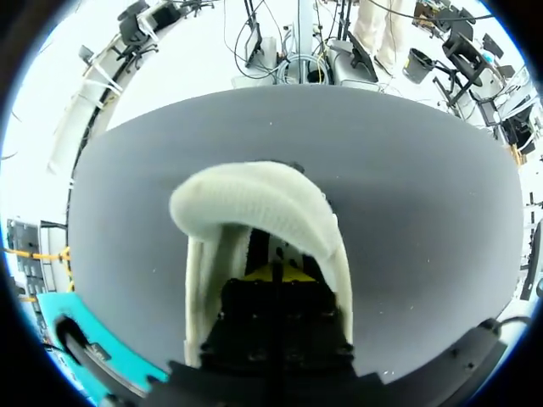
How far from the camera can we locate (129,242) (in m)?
0.169

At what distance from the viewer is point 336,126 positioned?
0.537 feet

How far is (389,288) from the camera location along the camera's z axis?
128mm

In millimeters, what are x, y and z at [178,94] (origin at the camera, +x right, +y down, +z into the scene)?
(-864, -938, 1220)

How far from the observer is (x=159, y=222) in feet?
0.549

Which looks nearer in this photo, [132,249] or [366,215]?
[366,215]

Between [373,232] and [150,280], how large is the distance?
24.4 cm

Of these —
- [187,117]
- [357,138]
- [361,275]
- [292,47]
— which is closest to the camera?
[361,275]

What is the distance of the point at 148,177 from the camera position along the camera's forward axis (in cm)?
18.1

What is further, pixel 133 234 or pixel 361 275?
pixel 133 234

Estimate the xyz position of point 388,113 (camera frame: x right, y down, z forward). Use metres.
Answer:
(0.132, -0.101, 0.161)

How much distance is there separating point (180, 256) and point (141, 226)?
0.071 m

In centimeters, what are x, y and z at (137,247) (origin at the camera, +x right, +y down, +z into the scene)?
(-17.1, 5.9, 16.6)

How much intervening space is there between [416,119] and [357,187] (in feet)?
0.445

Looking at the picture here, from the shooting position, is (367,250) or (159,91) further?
(159,91)

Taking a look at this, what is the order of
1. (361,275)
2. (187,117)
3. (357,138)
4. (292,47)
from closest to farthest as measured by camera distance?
(361,275)
(357,138)
(187,117)
(292,47)

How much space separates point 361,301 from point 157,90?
84.88 inches

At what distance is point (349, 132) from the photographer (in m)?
0.161

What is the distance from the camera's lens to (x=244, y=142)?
6.74 inches

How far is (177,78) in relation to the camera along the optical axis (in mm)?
1285

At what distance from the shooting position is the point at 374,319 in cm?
12.4

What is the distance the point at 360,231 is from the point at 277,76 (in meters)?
0.900
